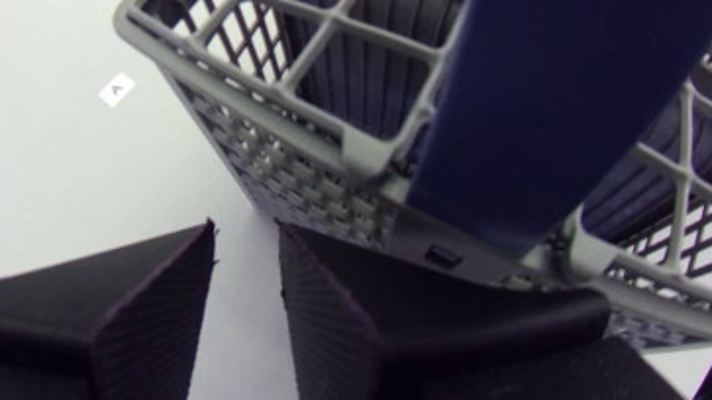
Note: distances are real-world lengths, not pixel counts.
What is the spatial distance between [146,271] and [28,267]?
0.16 metres

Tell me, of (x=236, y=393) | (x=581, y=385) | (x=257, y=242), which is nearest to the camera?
(x=581, y=385)

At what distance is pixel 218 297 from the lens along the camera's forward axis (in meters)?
0.17

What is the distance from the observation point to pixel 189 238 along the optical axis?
84 millimetres

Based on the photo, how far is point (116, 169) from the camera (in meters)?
0.19

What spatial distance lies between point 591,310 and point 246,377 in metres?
0.14

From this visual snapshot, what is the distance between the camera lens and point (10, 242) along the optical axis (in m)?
0.17

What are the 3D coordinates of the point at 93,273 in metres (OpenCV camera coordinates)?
(-0.038, 0.013, 0.058)

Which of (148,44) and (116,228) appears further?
(116,228)

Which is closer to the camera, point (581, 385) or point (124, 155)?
point (581, 385)

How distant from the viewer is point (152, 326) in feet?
0.20

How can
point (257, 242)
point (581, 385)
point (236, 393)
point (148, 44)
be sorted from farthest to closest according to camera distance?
point (257, 242)
point (236, 393)
point (148, 44)
point (581, 385)

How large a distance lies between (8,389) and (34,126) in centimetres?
22.2

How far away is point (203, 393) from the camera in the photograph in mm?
157

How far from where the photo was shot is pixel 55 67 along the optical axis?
209 millimetres

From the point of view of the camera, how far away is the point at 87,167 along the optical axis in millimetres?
188

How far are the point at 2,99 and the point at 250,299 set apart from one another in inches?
7.81

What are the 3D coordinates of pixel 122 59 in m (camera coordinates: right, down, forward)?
(-0.126, -0.075, 0.209)

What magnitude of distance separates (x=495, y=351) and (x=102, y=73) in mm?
237

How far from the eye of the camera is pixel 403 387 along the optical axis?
0.152 feet

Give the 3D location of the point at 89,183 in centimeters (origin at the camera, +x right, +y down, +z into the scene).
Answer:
(-12.6, -0.4, 18.6)

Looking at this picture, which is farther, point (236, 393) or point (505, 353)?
point (236, 393)

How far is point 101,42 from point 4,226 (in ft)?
0.40
